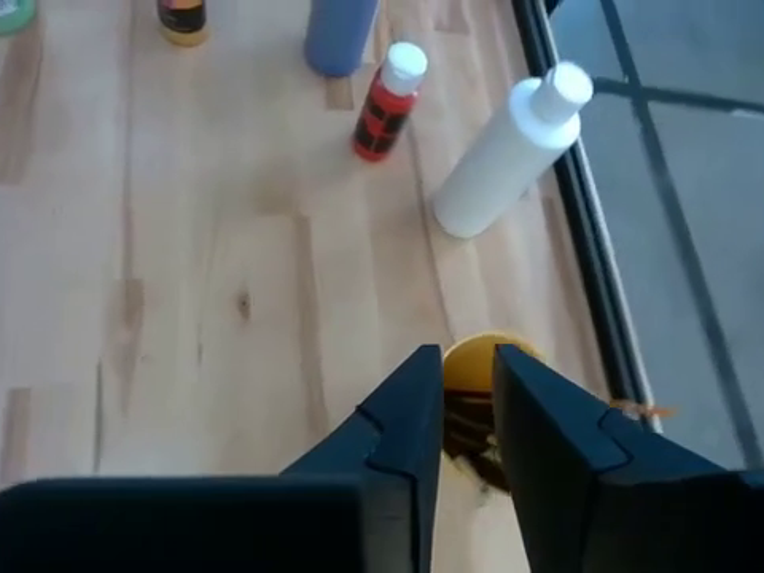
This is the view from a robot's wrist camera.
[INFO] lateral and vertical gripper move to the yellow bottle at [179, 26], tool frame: left by 19.5cm, then up by 9.8cm
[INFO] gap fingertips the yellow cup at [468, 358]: 19.0cm
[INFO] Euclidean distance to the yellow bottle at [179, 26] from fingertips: 39.0cm
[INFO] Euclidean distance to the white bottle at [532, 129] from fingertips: 22.5cm
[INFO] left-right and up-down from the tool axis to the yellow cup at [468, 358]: right by 1.2cm, then down by 9.0cm
